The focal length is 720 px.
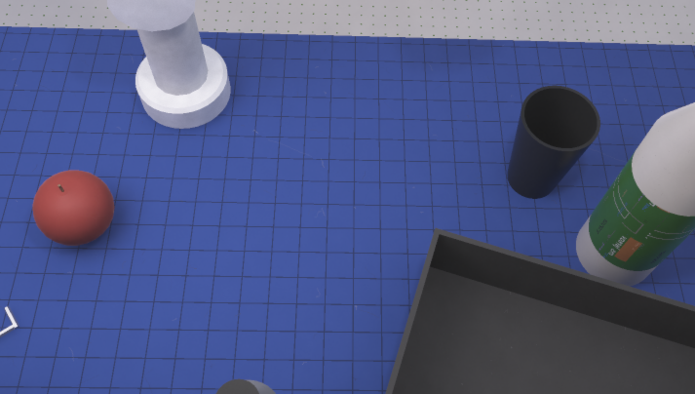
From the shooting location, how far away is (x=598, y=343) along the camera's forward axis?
65.0cm

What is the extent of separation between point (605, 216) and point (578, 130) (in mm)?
96

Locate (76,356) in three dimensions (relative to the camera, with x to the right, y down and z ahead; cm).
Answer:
(-23.9, 14.1, 63.9)

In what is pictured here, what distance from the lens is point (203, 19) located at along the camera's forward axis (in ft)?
5.953

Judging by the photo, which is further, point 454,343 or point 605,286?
point 454,343

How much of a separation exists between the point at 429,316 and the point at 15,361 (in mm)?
369

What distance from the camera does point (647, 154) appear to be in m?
0.538

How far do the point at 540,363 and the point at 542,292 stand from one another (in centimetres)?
6.3

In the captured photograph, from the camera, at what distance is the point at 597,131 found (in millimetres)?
634

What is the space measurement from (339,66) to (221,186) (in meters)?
0.195

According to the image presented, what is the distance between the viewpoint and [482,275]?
662 mm

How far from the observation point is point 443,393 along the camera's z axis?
627mm

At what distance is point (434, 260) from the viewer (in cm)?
66.9

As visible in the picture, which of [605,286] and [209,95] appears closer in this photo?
[605,286]

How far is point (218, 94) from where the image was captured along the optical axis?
0.739 m

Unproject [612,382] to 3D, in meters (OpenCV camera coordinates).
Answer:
(0.236, 0.165, 0.634)
